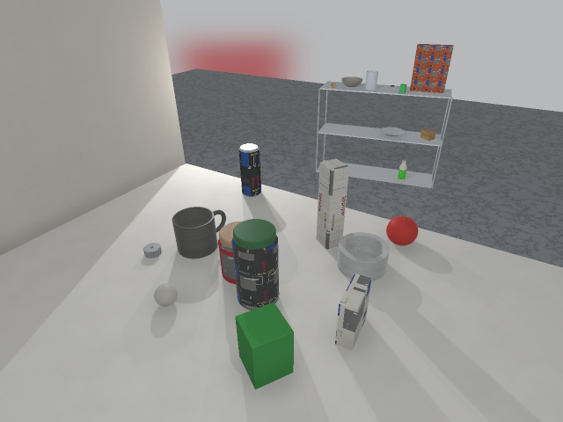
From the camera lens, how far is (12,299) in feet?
2.230

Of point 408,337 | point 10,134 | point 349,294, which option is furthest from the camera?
point 10,134

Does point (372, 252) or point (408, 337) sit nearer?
point (408, 337)

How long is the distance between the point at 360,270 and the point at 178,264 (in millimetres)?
365

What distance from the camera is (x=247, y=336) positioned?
1.618 feet

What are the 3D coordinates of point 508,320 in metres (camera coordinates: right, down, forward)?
(0.381, 0.184, 0.625)

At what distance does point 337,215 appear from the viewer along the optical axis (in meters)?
0.764

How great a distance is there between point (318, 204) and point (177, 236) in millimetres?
300

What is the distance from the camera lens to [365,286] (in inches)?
22.50

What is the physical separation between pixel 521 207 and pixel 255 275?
2349mm

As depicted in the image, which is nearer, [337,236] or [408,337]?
[408,337]

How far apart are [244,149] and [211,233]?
0.269m

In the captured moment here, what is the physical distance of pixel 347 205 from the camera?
2394 mm

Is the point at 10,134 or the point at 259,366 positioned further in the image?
the point at 10,134

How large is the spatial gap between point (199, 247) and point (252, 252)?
22.3cm

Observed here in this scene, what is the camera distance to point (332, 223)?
30.22 inches

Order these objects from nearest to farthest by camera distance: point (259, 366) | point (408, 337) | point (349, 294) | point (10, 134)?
1. point (259, 366)
2. point (349, 294)
3. point (408, 337)
4. point (10, 134)

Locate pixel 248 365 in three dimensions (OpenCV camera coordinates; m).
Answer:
(-0.046, 0.217, 0.523)

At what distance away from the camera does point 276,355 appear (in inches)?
19.94

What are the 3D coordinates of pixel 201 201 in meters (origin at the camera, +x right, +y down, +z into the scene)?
(-0.210, -0.024, 0.982)

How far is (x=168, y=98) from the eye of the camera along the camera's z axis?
1.088 m

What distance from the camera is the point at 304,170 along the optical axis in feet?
9.382

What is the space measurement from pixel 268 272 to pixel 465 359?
32.7cm
